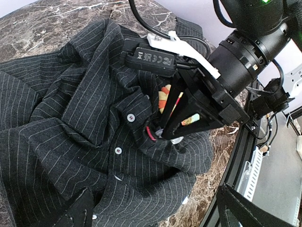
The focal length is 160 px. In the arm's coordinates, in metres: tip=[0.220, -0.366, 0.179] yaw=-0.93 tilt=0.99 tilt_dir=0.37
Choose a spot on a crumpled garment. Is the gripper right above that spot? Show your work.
Crumpled garment: pixel (71, 123)
Where the gripper would land: (123, 197)
Offset right in the picture ≈ -0.071 m
Offset up in the picture ≈ 0.088 m
Picture right, in the arm's axes = (cos(yaw), sin(yaw)) = (cos(-0.93), sin(-0.93)) = (0.598, -0.802)
Picture up, in the arm's axes = (-sin(yaw), cos(yaw)) = (0.802, 0.598)
Move = offset right × picture right + offset up × picture up = -0.071 × (0.598, -0.802) + 0.088 × (0.802, 0.598) = (0.028, 0.110) m
Goal = tip + move = (0.220, -0.366) + (0.028, 0.110) = (0.248, -0.256) m
Length of the move = √(0.028² + 0.110²) = 0.114 m
Lined up (within 0.02 m)? 0.114 ≥ 0.02, so no
